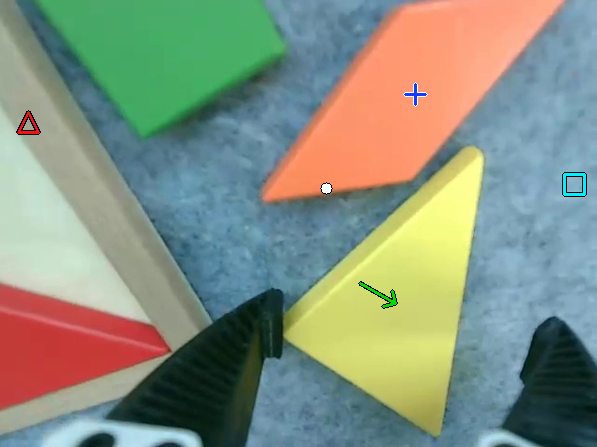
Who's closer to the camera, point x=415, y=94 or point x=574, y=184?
point x=415, y=94
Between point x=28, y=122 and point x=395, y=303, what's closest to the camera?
point x=28, y=122
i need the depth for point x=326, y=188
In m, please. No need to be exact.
0.09
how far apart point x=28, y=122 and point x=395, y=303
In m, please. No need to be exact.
0.09
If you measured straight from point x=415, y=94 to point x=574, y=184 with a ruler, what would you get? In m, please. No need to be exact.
0.05
